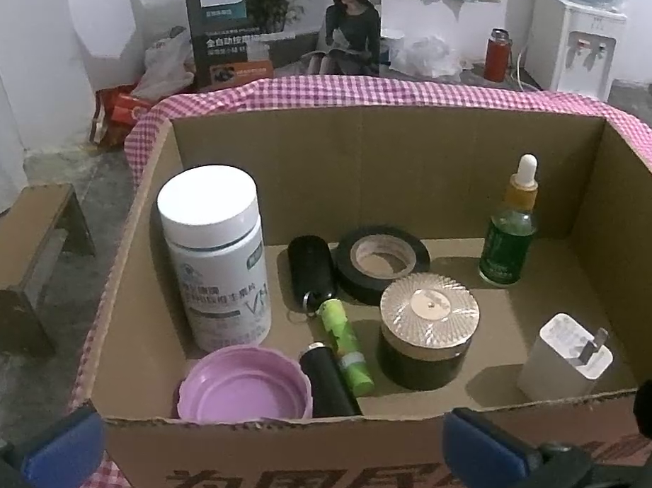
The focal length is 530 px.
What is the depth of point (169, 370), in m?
0.288
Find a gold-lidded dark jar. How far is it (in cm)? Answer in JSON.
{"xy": [425, 327], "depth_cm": 28.3}
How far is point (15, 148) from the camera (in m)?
1.299
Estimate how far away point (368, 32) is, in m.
1.111
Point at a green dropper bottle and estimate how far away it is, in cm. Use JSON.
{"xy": [510, 230], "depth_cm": 31.9}
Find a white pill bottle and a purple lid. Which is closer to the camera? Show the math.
White pill bottle: pixel (213, 259), depth ≈ 26.8 cm
Purple lid: pixel (243, 392), depth ≈ 30.4 cm
Depths: 26.8 < 30.4
Answer: white pill bottle
